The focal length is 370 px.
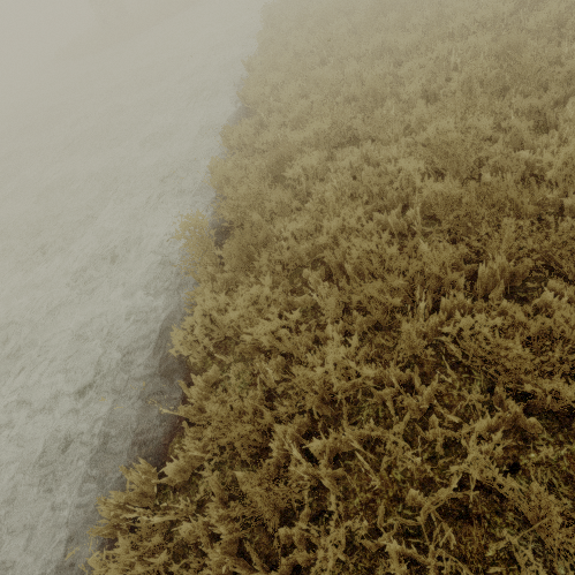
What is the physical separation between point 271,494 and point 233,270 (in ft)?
9.37

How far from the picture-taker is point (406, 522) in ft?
8.67

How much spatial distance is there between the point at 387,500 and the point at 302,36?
37.9 feet

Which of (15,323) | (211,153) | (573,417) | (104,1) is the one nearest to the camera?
(573,417)

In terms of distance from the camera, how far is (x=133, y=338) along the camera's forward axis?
5.40 metres

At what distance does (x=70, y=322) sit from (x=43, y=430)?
6.24 ft

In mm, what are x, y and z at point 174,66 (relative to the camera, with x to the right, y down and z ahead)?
(-4881, -9657, 16048)

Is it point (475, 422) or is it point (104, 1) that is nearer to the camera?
point (475, 422)

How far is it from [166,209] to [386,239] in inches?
205

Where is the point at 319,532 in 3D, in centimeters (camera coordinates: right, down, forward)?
(24, 178, 273)

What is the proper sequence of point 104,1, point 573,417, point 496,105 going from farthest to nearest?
point 104,1 > point 496,105 > point 573,417

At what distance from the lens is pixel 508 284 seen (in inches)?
139

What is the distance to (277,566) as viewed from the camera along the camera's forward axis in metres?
2.90

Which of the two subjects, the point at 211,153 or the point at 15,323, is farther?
the point at 211,153

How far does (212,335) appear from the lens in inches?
172

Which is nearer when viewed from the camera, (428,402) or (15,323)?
(428,402)

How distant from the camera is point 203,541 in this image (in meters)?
2.97

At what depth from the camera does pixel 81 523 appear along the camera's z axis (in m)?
3.84

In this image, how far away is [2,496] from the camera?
14.7ft

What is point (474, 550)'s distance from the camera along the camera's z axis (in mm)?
2501

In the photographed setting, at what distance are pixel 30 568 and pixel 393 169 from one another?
19.3 ft

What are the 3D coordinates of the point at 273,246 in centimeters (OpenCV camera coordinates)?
(-17, -55, 486)

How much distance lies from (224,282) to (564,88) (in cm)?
548
